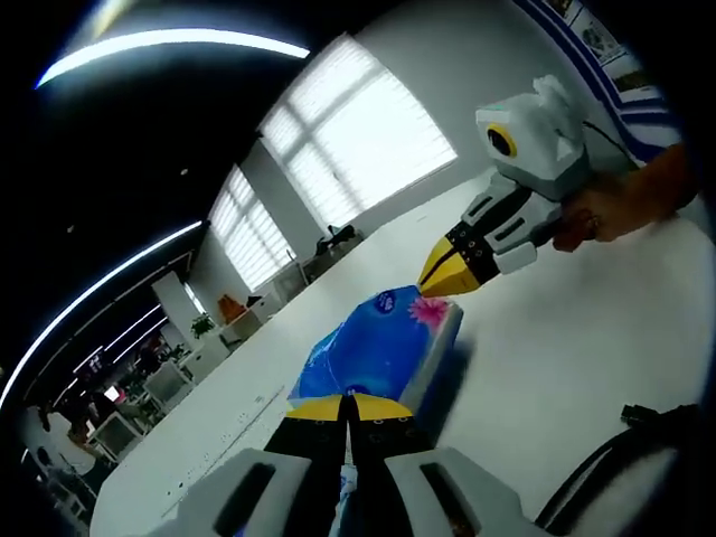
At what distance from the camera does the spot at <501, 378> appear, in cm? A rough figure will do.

13 cm or so.

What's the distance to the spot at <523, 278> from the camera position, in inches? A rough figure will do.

8 in, roughly.

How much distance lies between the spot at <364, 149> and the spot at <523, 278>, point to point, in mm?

Somewhere around 2405 mm.

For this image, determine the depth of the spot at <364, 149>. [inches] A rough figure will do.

Approximately 85 in.

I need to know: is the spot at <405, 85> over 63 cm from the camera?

yes

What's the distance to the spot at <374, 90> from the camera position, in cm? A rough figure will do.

The spot at <374, 90> sits about 171 cm away.

